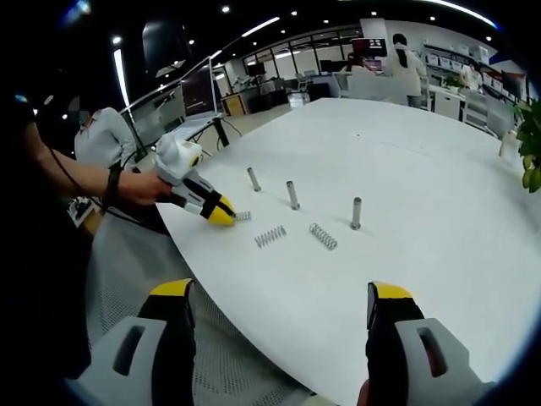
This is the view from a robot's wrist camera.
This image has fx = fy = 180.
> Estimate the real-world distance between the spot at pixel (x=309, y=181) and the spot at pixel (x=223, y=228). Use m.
0.209
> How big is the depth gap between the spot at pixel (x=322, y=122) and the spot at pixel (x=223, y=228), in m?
0.320
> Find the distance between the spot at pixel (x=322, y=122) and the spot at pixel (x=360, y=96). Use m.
0.681
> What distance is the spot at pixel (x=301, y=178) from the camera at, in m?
0.402
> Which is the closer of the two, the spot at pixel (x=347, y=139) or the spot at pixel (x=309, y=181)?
spot at pixel (x=309, y=181)
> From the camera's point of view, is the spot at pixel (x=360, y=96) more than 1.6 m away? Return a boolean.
False
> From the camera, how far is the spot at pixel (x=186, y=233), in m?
0.363
